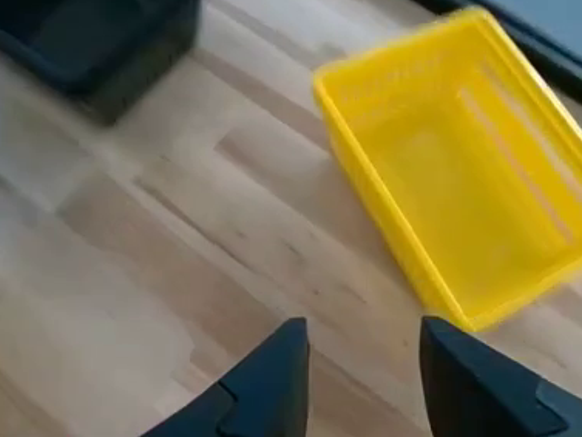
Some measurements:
fingertips to the black basket at (94,28), forward component along the tool axis only?
A. 27.7 cm
B. 15.3 cm
C. 8.5 cm
A.

Must the end effector translate rightward to align with the black basket at (94,28)?
A. No
B. Yes
A.

Compute the up-down displacement of the black basket at (94,28) from the gripper's pointing axis in the end effector's frame.
A. up: 8.1 cm
B. down: 8.1 cm
A.

